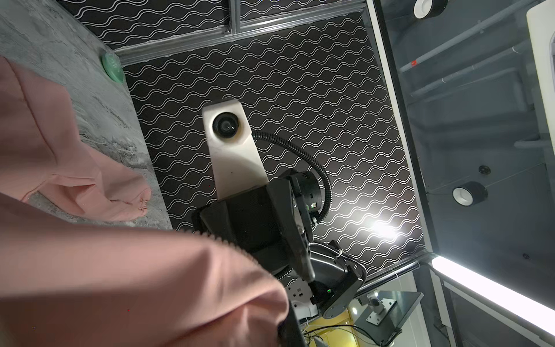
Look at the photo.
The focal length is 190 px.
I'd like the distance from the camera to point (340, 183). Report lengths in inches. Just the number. 29.7
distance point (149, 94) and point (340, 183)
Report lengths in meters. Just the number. 0.749
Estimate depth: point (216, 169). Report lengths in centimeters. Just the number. 16.1
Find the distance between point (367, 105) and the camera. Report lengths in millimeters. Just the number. 780
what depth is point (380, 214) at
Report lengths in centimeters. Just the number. 78.0
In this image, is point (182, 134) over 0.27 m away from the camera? Yes.
